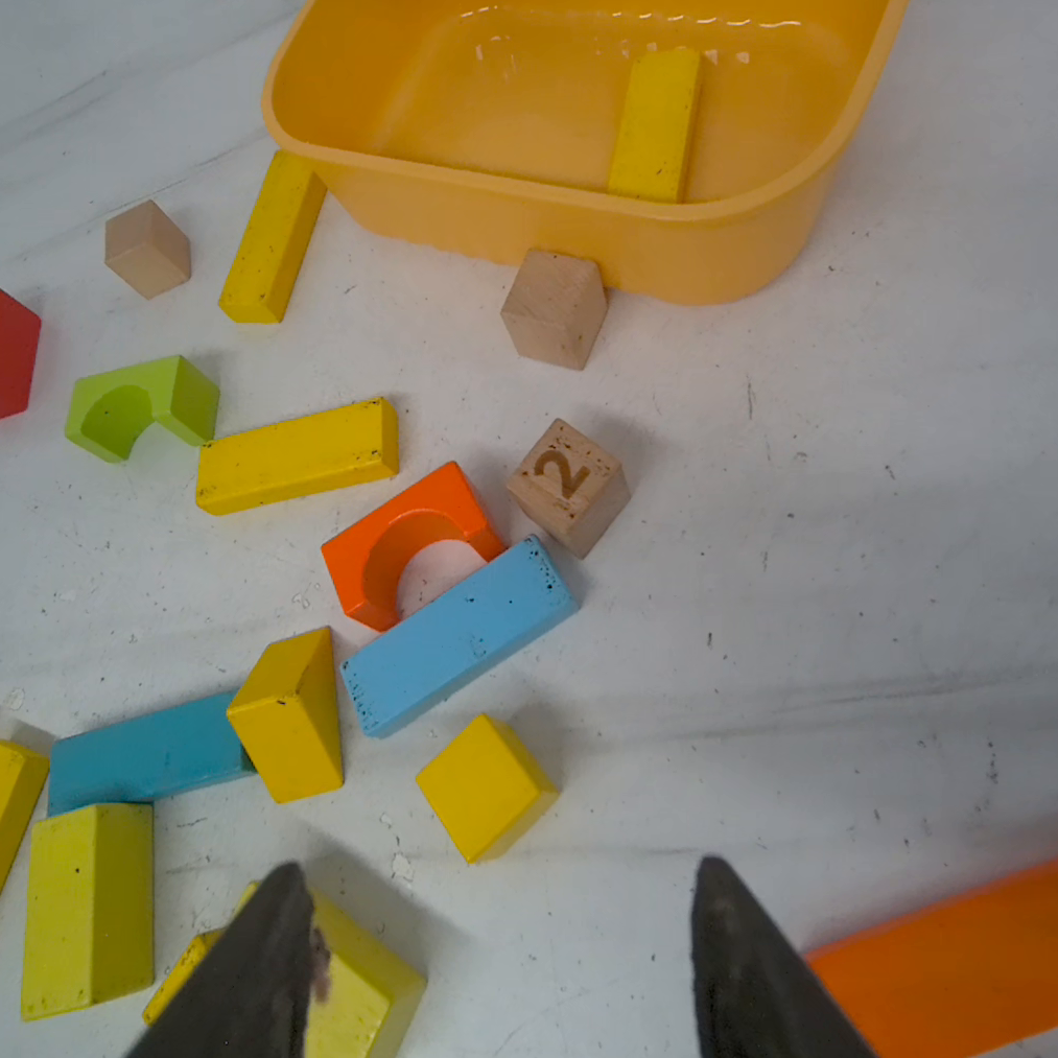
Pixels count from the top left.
### Let's figure out how wide the yellow cube at <484, 782> is. (in centimetres)
3 centimetres

### Determine the physical width of the numbered cube at <567, 487>. (in centimetres)
4 centimetres

### How far away does the yellow cube at <484, 782> sit from the point where this was shot, in centimetres?
22 centimetres

### Please tell me the depth of the numbered cube at <567, 487> as seen from the camera. (in centimetres)
24 centimetres

